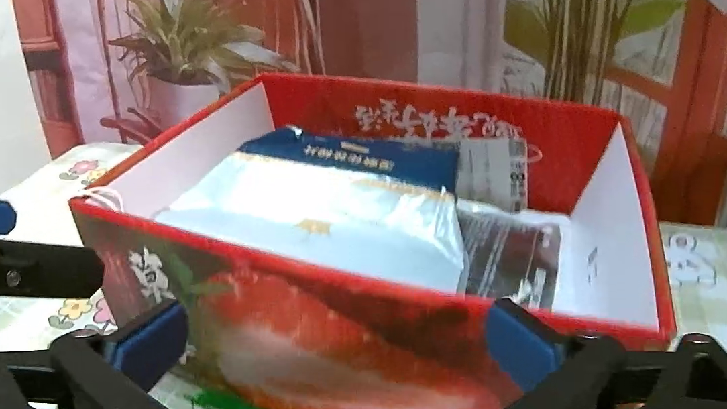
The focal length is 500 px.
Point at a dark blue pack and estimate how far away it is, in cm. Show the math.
Pixel: (361, 153)
Endpoints: (268, 133), (457, 171)
Size in the image = √((457 − 268)² + (171 − 133)²) = 193 px
Physical size ≈ 13.7 cm
Depth = focal length × physical size / size in the image = 500 × 13.7 / 193 = 35.5 cm
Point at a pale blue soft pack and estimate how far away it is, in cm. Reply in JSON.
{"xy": [321, 227], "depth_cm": 27.6}
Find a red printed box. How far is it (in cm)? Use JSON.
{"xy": [334, 355], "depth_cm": 22.2}
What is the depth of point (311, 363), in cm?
23.2
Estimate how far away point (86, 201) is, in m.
0.265
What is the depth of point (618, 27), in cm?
43.1
